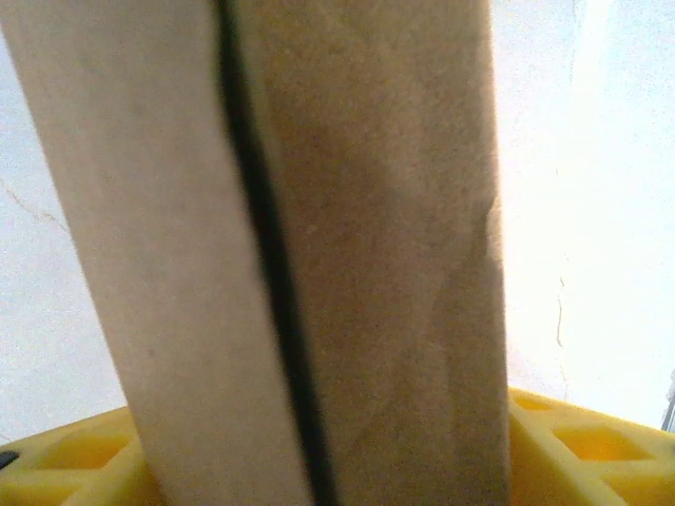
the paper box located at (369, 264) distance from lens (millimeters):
47
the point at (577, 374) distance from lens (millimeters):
223
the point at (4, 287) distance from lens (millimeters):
242
